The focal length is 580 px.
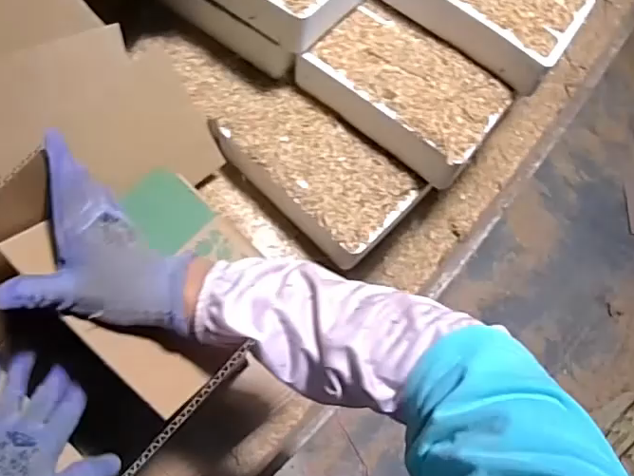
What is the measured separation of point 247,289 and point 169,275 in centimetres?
5.4

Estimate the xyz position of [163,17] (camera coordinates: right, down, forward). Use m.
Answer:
(-0.203, -0.303, 0.739)

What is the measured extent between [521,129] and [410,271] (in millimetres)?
381

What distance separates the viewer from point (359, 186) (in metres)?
0.696

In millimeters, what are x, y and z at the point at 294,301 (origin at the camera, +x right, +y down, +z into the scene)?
(-14, 40, 364)

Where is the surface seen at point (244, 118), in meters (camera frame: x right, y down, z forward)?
(-0.087, -0.148, 0.706)

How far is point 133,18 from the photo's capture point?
0.732 m

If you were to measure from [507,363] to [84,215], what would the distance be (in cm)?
29.6

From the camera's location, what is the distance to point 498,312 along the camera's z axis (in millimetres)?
1536

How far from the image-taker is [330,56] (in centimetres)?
67.5

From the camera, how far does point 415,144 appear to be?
707 mm

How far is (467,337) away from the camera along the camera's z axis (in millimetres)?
338

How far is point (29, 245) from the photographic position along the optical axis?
394 mm

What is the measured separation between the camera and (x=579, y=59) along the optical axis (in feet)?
3.738

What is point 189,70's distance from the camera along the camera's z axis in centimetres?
72.7
